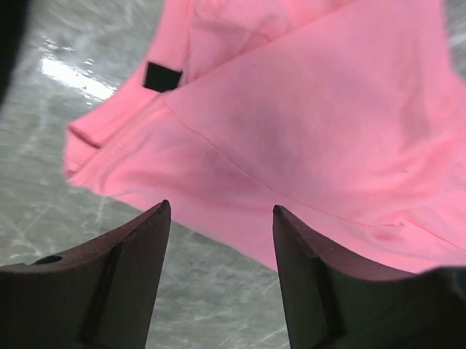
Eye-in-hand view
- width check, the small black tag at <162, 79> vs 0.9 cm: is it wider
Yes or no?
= Yes
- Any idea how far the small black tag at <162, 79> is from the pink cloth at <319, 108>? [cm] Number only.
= 10.8
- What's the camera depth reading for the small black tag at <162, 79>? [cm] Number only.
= 17.8
